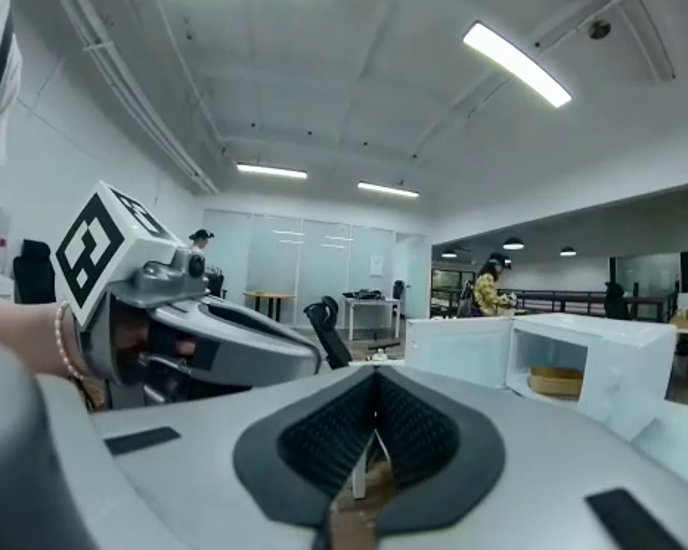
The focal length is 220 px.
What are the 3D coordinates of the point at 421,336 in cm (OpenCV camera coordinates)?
(21.8, 18.2, 60.9)

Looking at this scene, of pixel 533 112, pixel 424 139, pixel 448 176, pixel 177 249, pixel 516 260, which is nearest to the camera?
pixel 177 249

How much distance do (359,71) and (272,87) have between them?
131.1cm

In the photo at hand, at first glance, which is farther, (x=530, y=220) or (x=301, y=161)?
(x=301, y=161)

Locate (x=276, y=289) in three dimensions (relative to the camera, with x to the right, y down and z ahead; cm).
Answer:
(-140.2, 31.7, 465.1)

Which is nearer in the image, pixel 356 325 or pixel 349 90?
pixel 349 90

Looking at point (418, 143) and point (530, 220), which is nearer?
point (530, 220)

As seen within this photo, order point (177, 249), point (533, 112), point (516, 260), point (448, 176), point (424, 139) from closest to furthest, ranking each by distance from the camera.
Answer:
point (177, 249) → point (533, 112) → point (424, 139) → point (448, 176) → point (516, 260)

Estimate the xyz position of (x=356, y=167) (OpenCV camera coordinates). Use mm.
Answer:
(235, -2342, 4514)

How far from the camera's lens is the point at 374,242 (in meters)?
5.034

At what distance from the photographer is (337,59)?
6.609ft

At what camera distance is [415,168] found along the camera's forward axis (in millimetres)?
4186

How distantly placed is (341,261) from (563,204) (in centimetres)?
413.8

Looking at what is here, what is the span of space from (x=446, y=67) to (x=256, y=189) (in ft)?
13.740

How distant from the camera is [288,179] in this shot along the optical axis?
183.35 inches

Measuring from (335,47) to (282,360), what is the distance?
315.1cm

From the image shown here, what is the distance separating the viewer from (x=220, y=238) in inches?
175.27

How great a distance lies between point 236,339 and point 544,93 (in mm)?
2513

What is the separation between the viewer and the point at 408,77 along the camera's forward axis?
212.5cm

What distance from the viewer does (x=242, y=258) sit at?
452.9cm

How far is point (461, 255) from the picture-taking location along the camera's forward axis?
5.505m

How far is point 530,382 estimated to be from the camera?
0.501 m

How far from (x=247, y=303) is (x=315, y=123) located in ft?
12.007
